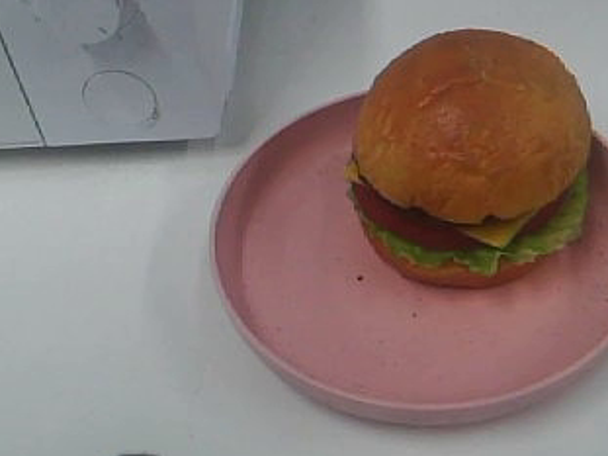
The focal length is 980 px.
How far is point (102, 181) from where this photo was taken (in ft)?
1.726

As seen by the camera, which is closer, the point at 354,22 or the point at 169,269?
the point at 169,269

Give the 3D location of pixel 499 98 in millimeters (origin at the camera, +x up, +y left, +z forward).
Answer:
(51, -76, 379)

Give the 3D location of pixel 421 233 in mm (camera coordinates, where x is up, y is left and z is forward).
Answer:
(-2, -49, 409)

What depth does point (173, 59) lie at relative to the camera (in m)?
0.483

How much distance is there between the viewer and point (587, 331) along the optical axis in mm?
395

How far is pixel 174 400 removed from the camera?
16.60 inches

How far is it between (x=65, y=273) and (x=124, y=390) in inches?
3.19

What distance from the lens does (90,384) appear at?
1.427 feet

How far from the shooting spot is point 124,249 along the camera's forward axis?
0.489 m

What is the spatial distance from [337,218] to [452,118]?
0.103 meters

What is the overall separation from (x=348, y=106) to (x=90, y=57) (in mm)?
123

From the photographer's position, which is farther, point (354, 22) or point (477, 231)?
point (354, 22)

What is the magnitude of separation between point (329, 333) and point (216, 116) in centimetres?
14.3

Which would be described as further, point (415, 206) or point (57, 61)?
point (57, 61)

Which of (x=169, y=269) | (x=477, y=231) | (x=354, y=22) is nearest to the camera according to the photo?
(x=477, y=231)

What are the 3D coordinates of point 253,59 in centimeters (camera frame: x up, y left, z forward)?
(9.8, 2.9, 58.2)

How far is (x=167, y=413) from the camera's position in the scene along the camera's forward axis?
41.8 cm

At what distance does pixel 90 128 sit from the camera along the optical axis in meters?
0.512

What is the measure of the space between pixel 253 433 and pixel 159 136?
7.10 inches

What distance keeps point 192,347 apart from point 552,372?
15.9 cm

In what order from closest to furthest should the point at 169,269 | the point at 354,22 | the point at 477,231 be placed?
the point at 477,231, the point at 169,269, the point at 354,22

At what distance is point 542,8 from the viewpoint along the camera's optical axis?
575 mm
